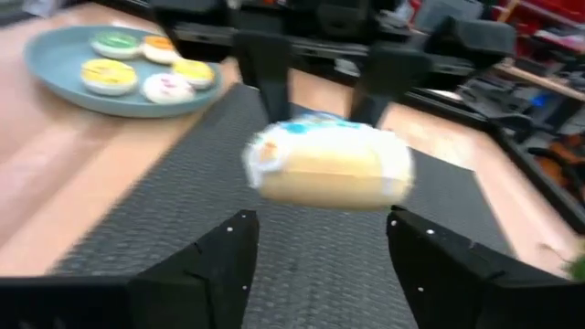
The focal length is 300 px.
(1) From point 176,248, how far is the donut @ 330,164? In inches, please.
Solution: Close to 5.6in.
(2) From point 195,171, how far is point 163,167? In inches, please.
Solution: Close to 1.0in.
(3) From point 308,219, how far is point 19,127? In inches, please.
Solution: Close to 9.4in.
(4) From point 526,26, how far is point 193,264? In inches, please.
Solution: Close to 176.1in.
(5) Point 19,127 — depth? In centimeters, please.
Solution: That's 22.9cm.
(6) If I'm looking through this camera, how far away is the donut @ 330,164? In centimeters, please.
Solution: 9.9cm, roughly.
